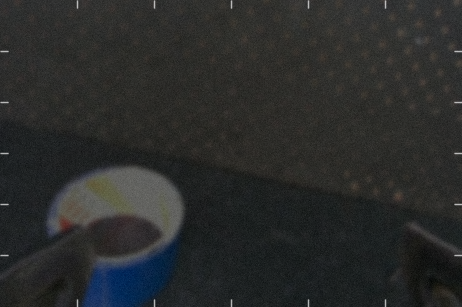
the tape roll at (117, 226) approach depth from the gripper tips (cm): 11.5
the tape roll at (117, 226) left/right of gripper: left
